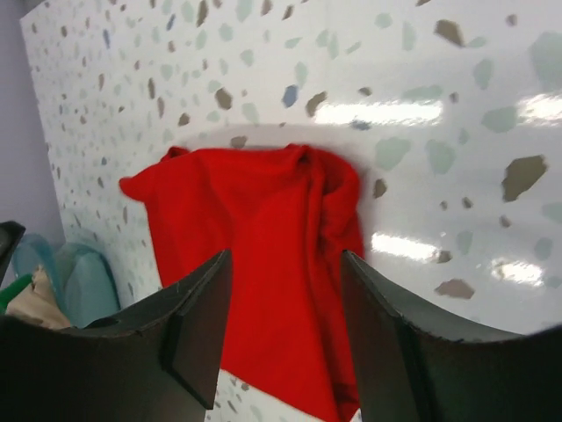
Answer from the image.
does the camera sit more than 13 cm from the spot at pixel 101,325 nope
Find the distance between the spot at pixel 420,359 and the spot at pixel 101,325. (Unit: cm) 6.1
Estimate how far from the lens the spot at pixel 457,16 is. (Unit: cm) 16.5
